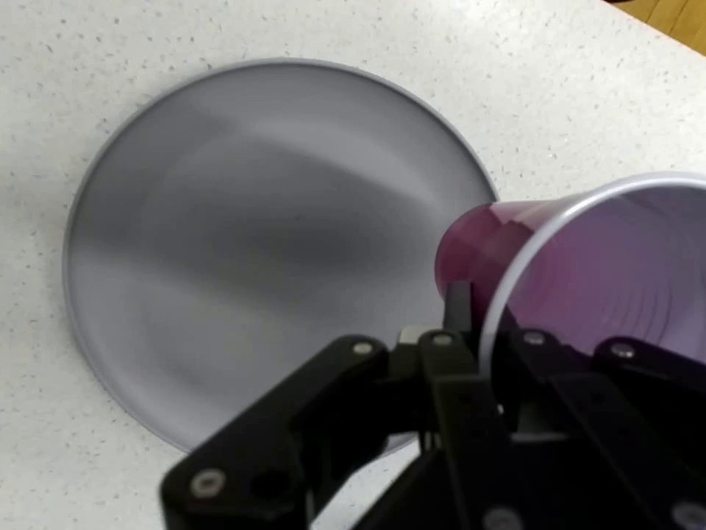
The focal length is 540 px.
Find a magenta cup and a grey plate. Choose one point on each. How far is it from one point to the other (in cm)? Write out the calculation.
Magenta cup: pixel (657, 258), depth ≈ 19.3 cm
Grey plate: pixel (274, 193), depth ≈ 31.5 cm
Difference in the image plane ≈ 16.4 cm
Depth difference = 31.5 - 19.3 = 12.2 cm
Total distance = sqrt(difference in the image plane^2 + depth difference^2) = sqrt(16.4^2 + 12.2^2) = 20.4 cm
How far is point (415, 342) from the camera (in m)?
0.135
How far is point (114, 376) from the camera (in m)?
0.336
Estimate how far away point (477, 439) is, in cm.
8.5
